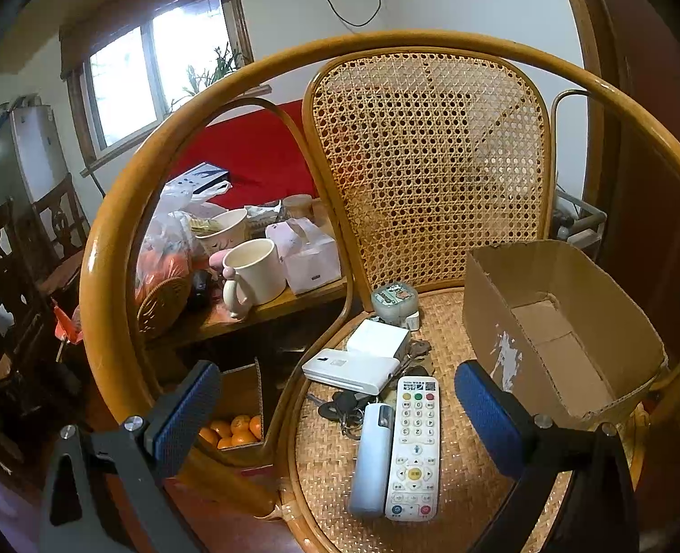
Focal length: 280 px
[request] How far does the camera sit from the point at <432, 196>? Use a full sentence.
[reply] The distance from the camera to the point at <432, 196> is 14 in.
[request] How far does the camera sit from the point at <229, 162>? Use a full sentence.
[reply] The distance from the camera to the point at <229, 162> is 59 in.
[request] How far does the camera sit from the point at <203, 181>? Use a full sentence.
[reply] The distance from the camera to the point at <203, 181> is 52 in.
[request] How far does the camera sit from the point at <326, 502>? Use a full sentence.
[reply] The distance from the camera to the point at <326, 502> is 7 in.
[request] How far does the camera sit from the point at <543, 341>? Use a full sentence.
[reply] The distance from the camera to the point at <543, 341> is 11 in.
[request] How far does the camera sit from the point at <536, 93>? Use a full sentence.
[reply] The distance from the camera to the point at <536, 93> is 11 in.
